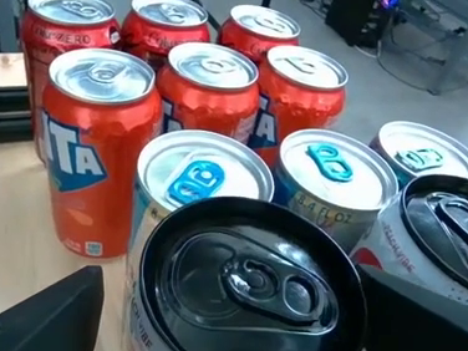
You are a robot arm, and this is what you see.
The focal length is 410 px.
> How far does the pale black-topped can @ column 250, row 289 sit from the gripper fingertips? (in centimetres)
1.4 cm
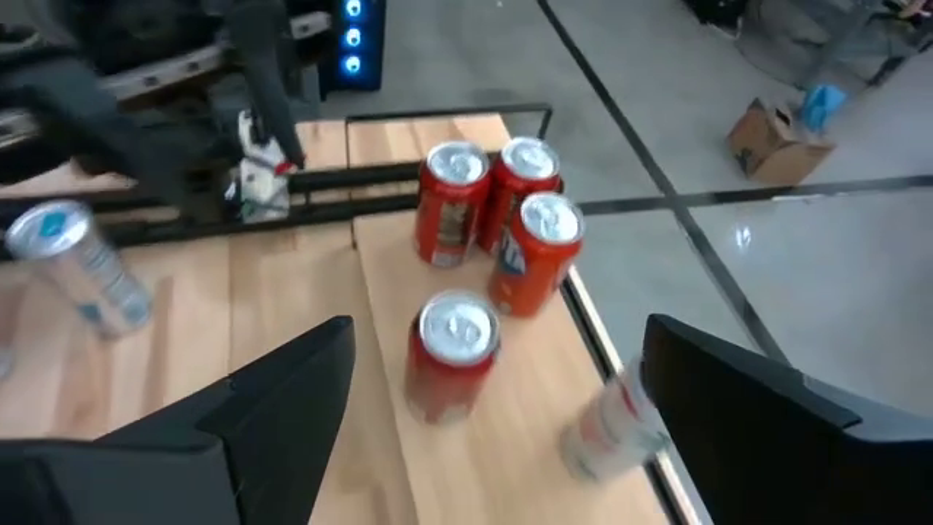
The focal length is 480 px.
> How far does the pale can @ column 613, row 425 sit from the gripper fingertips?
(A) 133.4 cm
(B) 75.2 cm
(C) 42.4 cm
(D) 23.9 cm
(D)
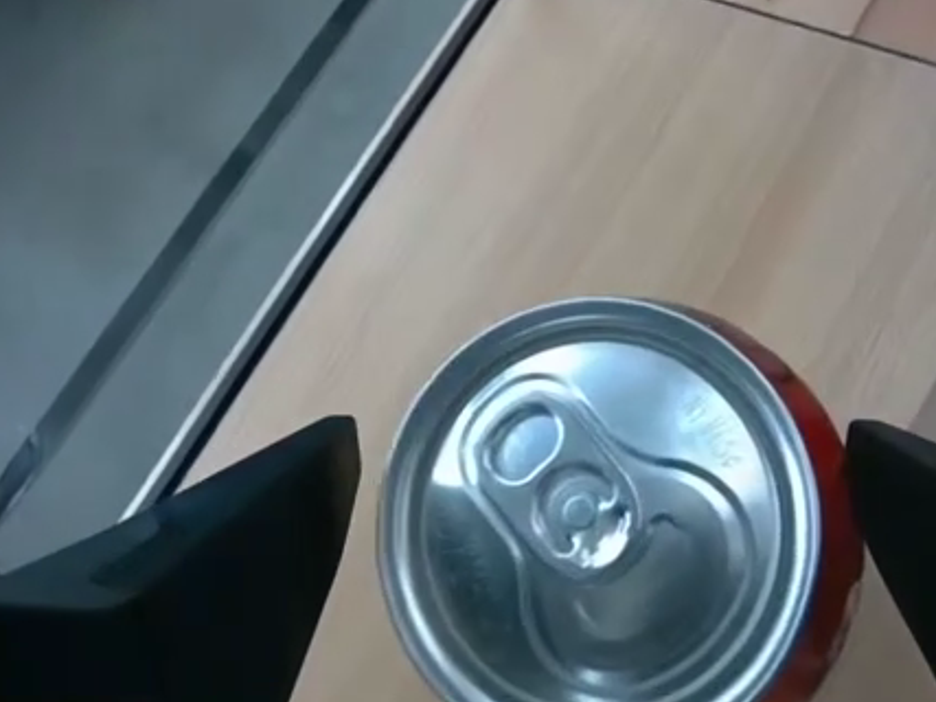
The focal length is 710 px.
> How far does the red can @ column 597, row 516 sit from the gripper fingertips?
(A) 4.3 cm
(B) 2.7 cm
(B)
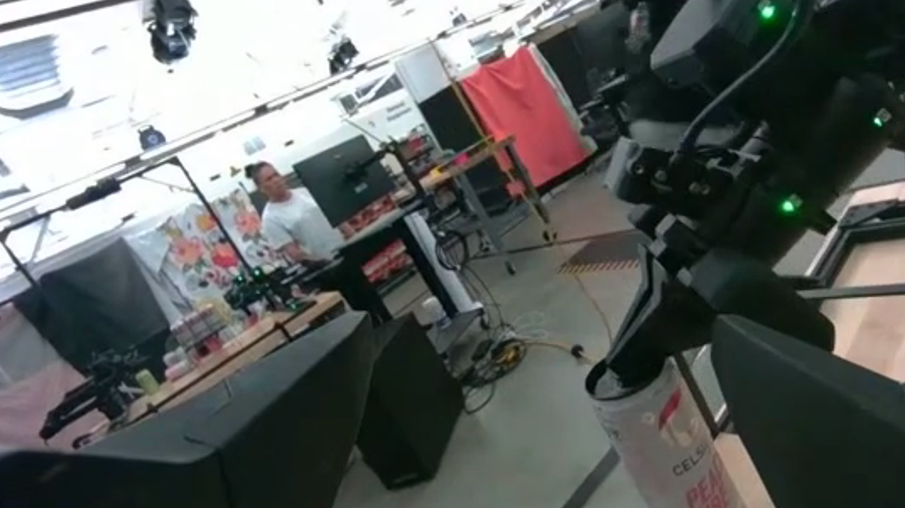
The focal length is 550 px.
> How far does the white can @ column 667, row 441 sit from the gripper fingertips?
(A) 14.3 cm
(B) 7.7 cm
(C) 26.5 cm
(C)
